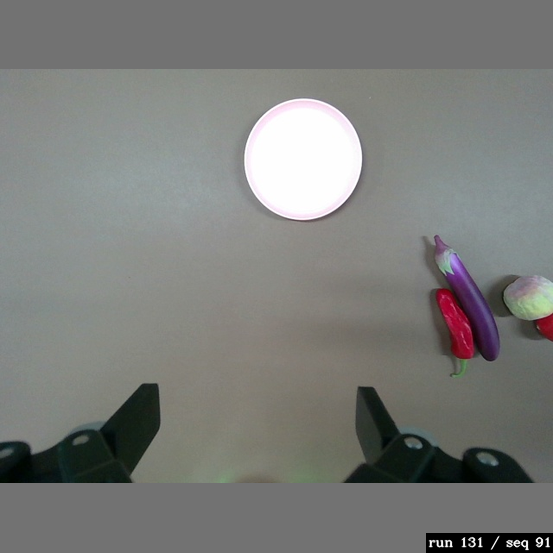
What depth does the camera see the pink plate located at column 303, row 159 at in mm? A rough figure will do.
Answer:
Roughly 582 mm.
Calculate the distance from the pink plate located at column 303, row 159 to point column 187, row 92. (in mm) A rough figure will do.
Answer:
Best guess: 232 mm.
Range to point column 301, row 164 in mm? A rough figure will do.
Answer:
Point column 301, row 164 sits about 583 mm away.
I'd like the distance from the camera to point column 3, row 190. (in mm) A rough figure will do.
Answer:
Its depth is about 606 mm.
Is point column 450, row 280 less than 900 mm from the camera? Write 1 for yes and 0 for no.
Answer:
1
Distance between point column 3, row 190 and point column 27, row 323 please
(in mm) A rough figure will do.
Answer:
Just about 253 mm.
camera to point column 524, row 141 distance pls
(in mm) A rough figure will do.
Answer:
It's 577 mm away.
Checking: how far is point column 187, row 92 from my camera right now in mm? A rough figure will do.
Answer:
Point column 187, row 92 sits about 575 mm away.
